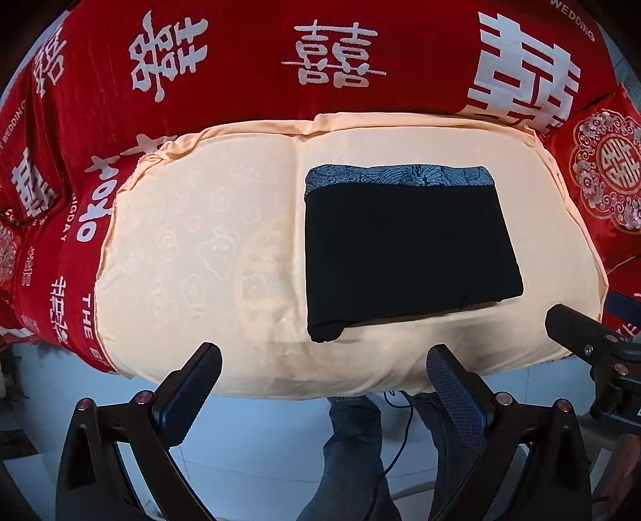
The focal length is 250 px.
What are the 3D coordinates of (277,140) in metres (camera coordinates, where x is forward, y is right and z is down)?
(0.451, -0.095, -0.266)

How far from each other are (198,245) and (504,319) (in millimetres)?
525

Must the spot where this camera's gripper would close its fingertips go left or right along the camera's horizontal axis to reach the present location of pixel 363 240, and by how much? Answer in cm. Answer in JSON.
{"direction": "right", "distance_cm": 4.6}

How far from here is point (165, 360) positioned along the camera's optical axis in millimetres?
342

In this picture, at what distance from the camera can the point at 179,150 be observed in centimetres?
43.5

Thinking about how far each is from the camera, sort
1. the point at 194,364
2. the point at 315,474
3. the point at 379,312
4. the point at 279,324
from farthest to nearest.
the point at 315,474, the point at 279,324, the point at 379,312, the point at 194,364

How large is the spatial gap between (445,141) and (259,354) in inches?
20.36

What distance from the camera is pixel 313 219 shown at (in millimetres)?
294

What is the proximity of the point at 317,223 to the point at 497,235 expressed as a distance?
0.242 metres

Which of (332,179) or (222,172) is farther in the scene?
(222,172)

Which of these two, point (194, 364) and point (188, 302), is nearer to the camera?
point (194, 364)

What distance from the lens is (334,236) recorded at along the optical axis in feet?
0.933

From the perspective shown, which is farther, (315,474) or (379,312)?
(315,474)

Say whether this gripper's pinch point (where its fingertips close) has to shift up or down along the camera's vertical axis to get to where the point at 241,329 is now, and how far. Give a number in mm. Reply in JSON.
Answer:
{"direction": "down", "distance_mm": 53}

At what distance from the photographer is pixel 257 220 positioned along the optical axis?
15.49 inches

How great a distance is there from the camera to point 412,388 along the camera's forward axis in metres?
0.363

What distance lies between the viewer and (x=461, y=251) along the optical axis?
270mm

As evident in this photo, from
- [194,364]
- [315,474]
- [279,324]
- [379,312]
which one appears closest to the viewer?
[194,364]

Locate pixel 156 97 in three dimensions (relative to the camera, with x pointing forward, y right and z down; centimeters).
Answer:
(32.7, -34.6, -36.1)

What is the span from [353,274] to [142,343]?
39.4cm

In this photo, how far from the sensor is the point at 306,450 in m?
0.739

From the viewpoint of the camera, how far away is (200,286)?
0.363 metres

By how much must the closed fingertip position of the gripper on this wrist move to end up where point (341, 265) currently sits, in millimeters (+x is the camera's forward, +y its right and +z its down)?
(146, 21, -41)

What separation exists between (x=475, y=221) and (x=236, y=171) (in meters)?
0.412

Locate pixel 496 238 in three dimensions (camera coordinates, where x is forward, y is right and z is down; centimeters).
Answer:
(26.9, 23.1, -4.3)

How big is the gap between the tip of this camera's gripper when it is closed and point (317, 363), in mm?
236

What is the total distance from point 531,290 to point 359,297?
32.6 centimetres
